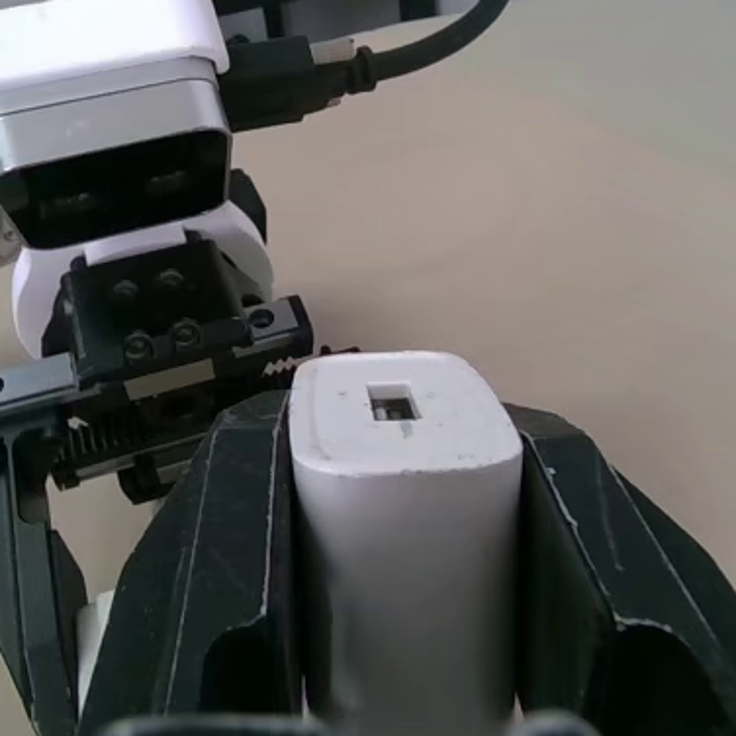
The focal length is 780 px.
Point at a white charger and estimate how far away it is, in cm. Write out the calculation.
Pixel: (404, 441)
Edges: (310, 572), (514, 566)
Size in the image = sqrt((514 - 310)^2 + (572 - 566)^2) = 204 px
Physical size ≈ 1.9 cm
Distance = focal length * physical size / size in the image = 780 * 1.9 / 204 = 7.3 cm
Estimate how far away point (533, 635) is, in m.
0.070
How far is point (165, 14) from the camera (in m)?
0.139
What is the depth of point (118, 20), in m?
0.137
